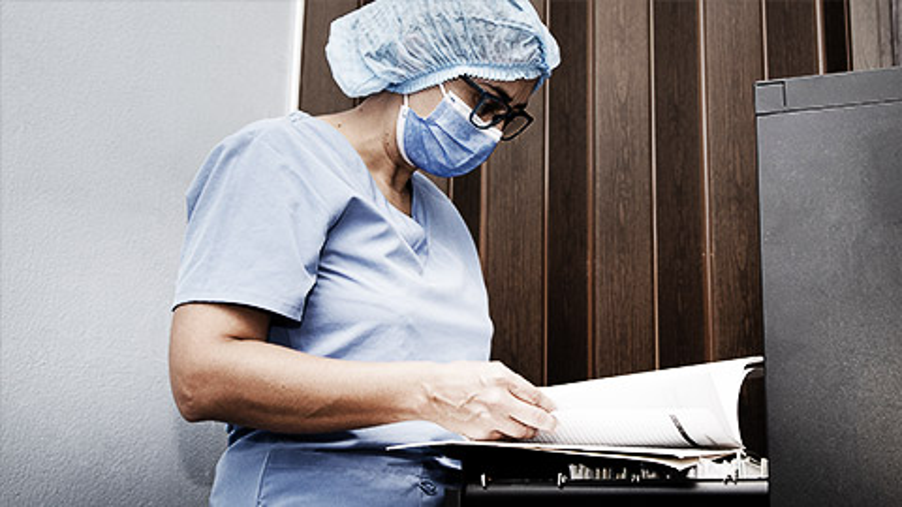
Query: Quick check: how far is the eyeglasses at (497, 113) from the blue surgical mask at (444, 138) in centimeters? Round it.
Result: Straight line: 8 cm.
